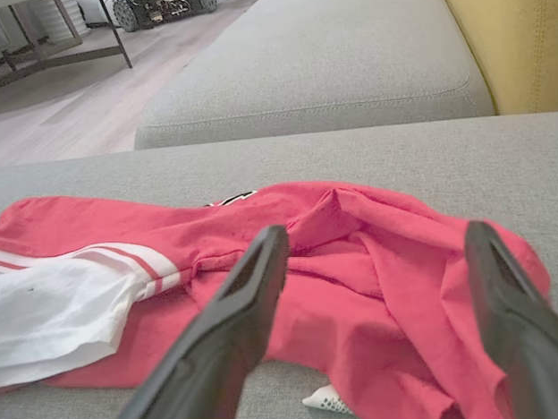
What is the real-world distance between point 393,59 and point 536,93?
22.7cm

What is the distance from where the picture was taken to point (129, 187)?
18.00 inches

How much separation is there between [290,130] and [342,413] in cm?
49.1

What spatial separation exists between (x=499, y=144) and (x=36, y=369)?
366mm

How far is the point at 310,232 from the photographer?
26.4 cm

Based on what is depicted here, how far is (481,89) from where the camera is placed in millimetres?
605

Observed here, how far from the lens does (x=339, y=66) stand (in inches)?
26.50

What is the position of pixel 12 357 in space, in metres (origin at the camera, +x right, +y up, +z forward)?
(-0.146, -0.083, 0.277)

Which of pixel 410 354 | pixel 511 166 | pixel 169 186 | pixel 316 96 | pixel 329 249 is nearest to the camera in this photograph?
pixel 410 354

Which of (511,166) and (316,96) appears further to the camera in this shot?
(316,96)

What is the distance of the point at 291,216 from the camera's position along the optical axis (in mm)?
289

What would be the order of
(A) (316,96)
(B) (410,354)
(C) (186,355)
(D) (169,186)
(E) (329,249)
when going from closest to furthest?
(C) (186,355) → (B) (410,354) → (E) (329,249) → (D) (169,186) → (A) (316,96)

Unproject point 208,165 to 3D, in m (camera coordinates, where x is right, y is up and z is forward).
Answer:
(-0.068, 0.044, 0.463)

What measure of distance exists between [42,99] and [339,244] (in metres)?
2.35

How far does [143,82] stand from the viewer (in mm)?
2166

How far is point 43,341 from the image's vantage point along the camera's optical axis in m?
0.27

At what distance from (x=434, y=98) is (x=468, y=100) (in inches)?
2.05

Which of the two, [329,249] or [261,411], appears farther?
[329,249]

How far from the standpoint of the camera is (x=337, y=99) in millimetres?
627

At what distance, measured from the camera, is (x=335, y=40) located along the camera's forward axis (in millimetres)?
751

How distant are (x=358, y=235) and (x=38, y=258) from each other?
22.3cm

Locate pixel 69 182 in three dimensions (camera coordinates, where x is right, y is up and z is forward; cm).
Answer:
(-21.4, 2.9, 50.9)
